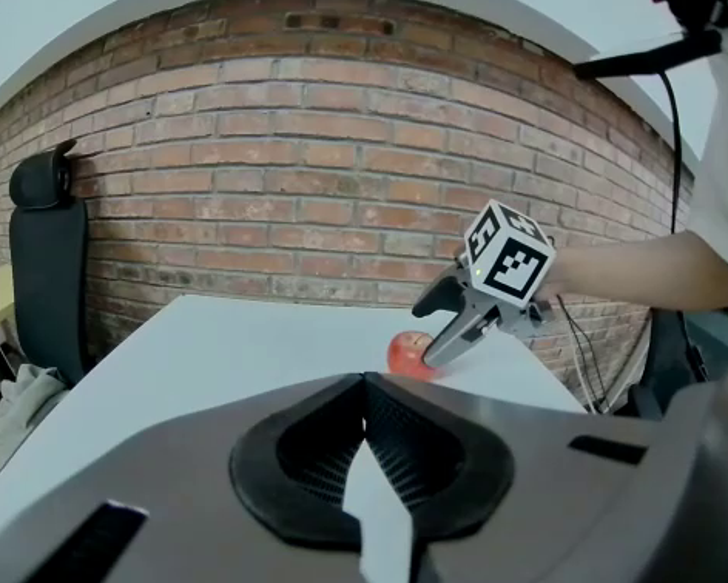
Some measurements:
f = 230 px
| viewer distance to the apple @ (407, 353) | 32 cm |
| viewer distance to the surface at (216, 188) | 43 cm |
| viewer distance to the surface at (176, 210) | 43 cm |
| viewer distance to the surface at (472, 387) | 35 cm |
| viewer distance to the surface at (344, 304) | 56 cm |
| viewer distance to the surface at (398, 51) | 33 cm |
